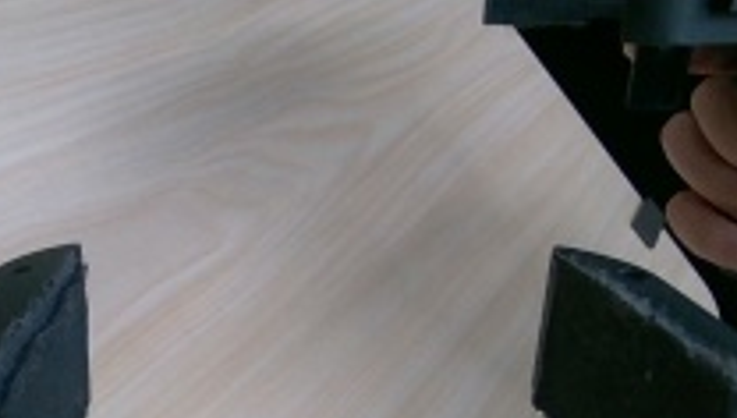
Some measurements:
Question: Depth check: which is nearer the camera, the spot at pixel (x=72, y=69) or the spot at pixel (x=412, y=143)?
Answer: spot at pixel (x=72, y=69)

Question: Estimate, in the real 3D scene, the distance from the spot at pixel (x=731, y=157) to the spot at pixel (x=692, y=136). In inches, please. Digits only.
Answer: 0.7

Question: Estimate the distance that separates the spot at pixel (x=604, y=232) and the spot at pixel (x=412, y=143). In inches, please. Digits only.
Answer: 6.5

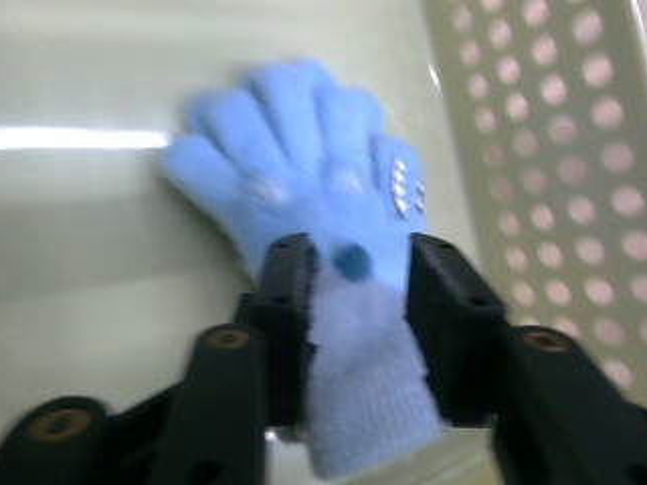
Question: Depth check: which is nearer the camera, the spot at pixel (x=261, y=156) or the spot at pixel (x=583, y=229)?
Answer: spot at pixel (x=261, y=156)

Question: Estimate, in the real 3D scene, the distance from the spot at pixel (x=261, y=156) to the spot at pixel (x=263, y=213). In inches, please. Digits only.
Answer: 0.9

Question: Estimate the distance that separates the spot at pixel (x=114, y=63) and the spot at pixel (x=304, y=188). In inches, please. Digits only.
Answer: 3.3

